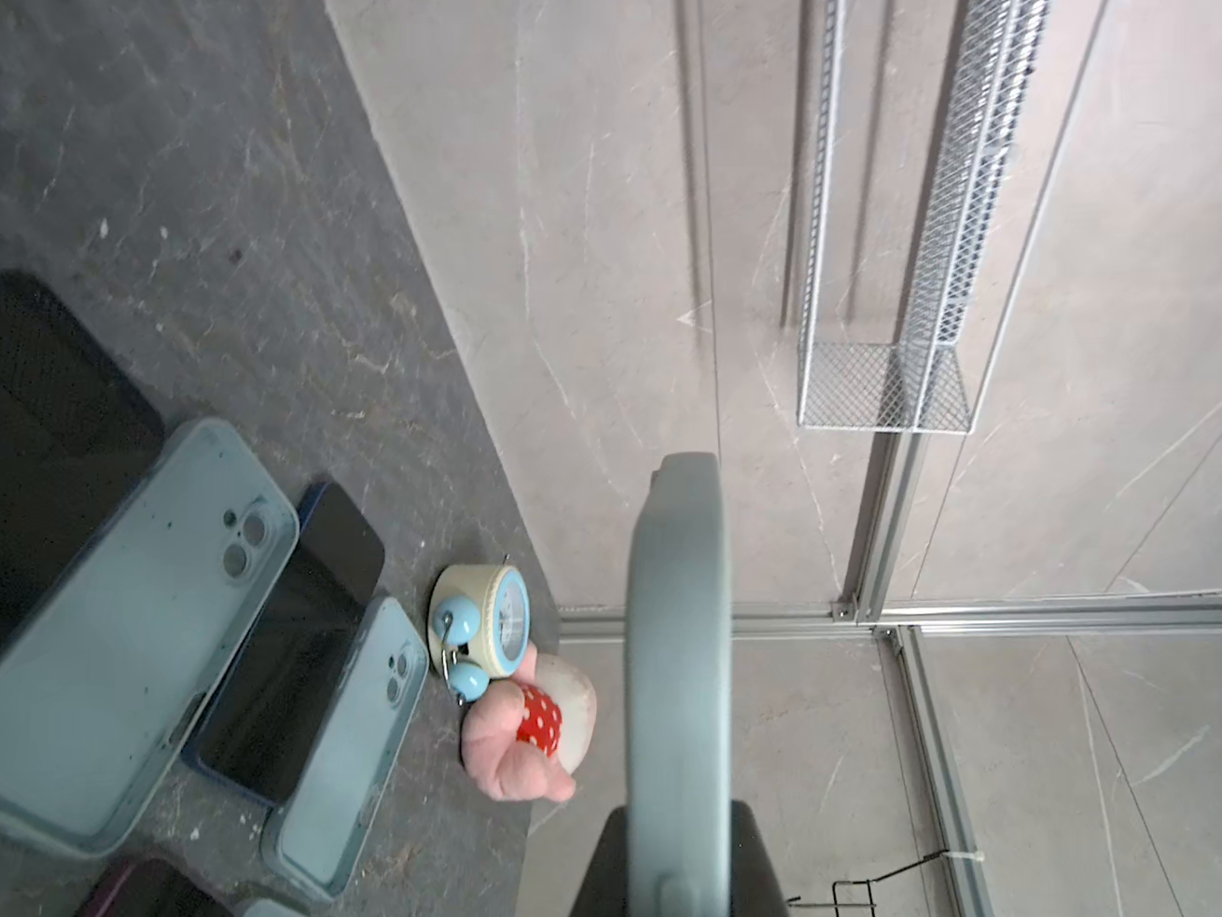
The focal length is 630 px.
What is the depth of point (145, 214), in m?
0.250
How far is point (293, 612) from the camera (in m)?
0.323
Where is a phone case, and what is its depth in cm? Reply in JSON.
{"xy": [50, 754], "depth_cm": 20.9}
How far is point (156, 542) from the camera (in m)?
0.249
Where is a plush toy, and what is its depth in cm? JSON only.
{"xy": [529, 723], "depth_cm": 53.0}
